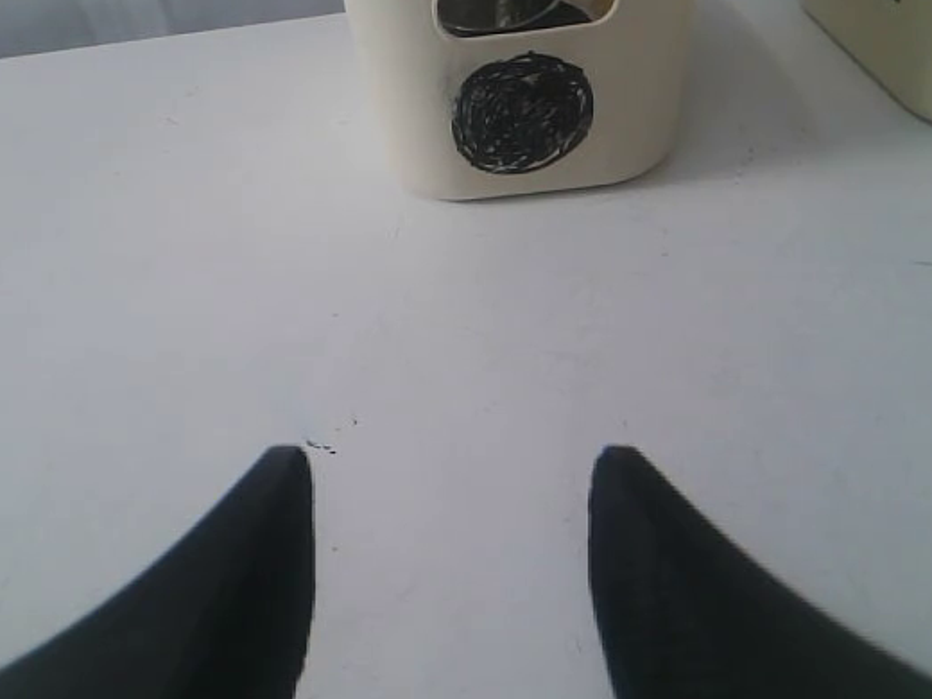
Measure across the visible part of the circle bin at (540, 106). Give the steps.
Physical size ≈ 14.3 cm
Opposite edges: (355, 41), (687, 41)
Size in pixels = 687 - 355 = 332 px
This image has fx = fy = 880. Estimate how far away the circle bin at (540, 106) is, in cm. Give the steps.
Depth = focal length · physical size / size in pixels = 880 · 14.3 / 332 = 37.9 cm
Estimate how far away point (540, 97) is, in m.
0.383
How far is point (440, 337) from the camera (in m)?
0.361
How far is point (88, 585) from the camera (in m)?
0.282
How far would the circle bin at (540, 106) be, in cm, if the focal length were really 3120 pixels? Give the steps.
Depth = focal length · physical size / size in pixels = 3120 · 14.3 / 332 = 134.4 cm
